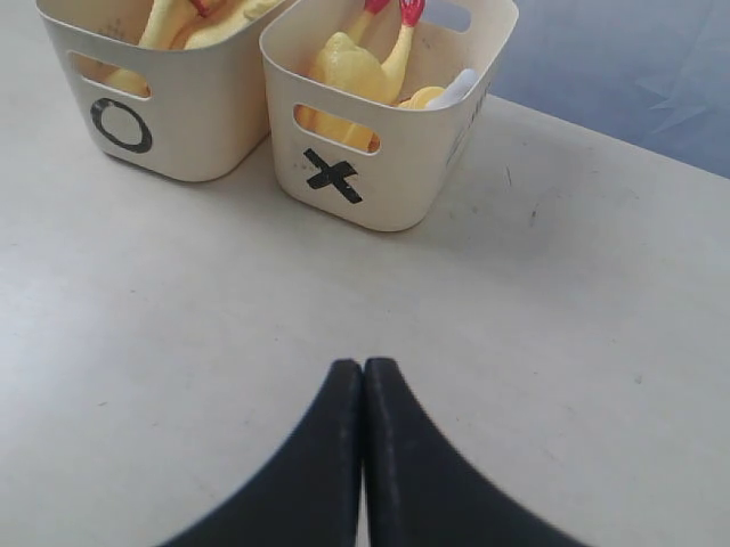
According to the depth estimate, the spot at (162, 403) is 39.3 centimetres from the camera.
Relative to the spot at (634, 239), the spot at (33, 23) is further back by 16.2 centimetres.
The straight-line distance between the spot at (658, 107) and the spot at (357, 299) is 52.5 centimetres.
